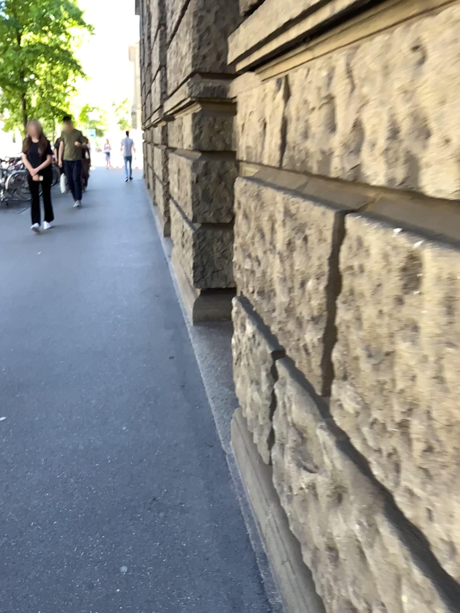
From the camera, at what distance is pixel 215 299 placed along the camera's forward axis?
400cm

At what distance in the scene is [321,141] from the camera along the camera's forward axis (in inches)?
45.0

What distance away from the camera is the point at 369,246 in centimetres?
91

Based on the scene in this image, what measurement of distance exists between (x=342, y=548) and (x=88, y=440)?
5.41 ft

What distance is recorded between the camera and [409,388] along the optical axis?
2.65 ft

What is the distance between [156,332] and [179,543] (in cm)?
220

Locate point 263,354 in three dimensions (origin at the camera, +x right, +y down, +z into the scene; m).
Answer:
(0.11, 0.17, 1.78)

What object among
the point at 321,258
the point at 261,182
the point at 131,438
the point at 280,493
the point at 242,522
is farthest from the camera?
the point at 131,438

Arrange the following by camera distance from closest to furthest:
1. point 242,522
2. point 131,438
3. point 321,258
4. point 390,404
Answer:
point 390,404 < point 321,258 < point 242,522 < point 131,438

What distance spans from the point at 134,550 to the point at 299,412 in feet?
2.94

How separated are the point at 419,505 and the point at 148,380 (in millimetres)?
2478

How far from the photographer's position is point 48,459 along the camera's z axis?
7.63ft

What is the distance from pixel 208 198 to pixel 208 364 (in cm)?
125

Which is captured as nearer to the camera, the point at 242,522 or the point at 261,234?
the point at 261,234

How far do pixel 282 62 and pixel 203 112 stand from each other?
2.37 m

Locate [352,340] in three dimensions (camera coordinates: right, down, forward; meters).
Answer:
(0.24, 0.07, 1.01)

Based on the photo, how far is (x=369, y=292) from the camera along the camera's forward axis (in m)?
0.93

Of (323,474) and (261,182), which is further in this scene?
(261,182)

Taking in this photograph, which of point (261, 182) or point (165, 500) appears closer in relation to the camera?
point (261, 182)

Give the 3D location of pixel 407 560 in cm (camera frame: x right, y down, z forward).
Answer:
(29, 42, 84)

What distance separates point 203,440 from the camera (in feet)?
8.22

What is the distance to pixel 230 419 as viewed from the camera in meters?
2.57

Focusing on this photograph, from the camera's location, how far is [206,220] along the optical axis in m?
3.87
